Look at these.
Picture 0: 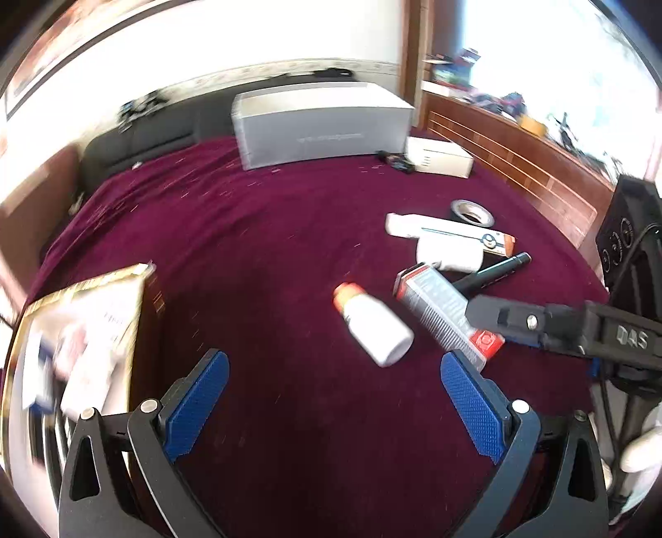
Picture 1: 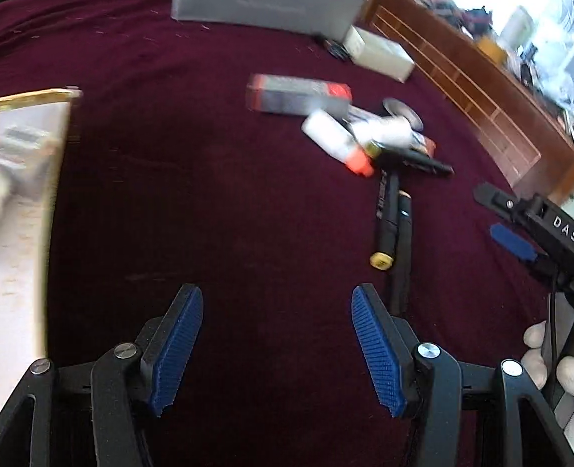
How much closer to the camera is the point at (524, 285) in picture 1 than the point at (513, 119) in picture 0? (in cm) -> 38.3cm
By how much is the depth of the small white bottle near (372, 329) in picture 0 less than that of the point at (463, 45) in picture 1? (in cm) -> 61.6cm
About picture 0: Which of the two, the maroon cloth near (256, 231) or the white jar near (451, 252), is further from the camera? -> The maroon cloth
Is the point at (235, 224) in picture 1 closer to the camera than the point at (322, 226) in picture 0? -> Yes
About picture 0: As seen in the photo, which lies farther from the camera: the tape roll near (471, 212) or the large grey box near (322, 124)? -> The large grey box
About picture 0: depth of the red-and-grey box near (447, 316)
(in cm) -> 15.7cm
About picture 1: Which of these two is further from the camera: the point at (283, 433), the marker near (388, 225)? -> The marker near (388, 225)
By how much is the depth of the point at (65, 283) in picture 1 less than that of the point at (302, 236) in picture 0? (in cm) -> 11.6cm
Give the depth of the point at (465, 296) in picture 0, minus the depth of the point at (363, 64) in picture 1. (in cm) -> -22.1cm
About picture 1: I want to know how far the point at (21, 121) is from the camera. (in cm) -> 14.3cm
